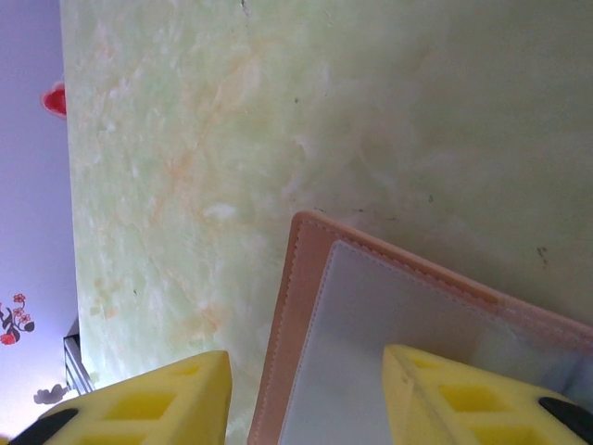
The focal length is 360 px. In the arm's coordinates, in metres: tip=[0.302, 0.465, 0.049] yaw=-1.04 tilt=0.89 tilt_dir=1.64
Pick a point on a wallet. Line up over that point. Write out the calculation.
Wallet: pixel (357, 296)
Going straight down, the gripper lands at: (369, 336)
Offset right in the image ≈ -0.005 m
Offset up in the image ≈ 0.012 m
Image right, in the arm's axes = (cos(yaw), sin(yaw)) = (cos(-1.04), sin(-1.04)) = (0.506, -0.862)
Image up, in the arm's axes = (-sin(yaw), cos(yaw)) = (0.862, 0.506)
Move = offset right · image right + offset up · image up = -0.005 · (0.506, -0.862) + 0.012 · (0.862, 0.506) = (0.008, 0.010) m
Target = tip + move = (0.302, 0.465) + (0.008, 0.010) = (0.310, 0.475) m
Length of the move = √(0.008² + 0.010²) = 0.013 m
Lined up already (within 0.02 m)? 0.013 < 0.02, so yes
